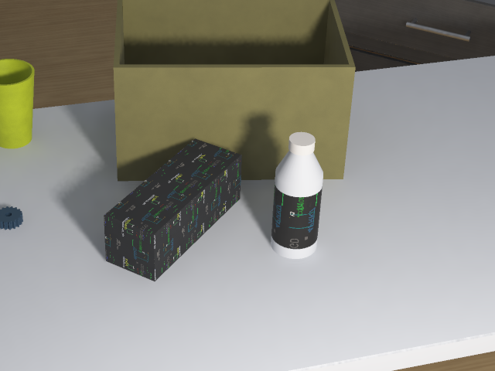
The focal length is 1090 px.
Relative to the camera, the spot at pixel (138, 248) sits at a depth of 4.1 feet.
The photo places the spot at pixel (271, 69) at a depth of 4.5 feet.
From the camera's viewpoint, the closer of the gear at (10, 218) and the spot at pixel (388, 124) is the gear at (10, 218).
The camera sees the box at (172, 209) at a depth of 4.2 feet.
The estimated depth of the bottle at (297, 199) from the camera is 4.2 feet.
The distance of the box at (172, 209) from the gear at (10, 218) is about 0.7 feet.
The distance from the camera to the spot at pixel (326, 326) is 4.0 feet.
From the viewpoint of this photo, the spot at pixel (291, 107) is 4.6 feet away.
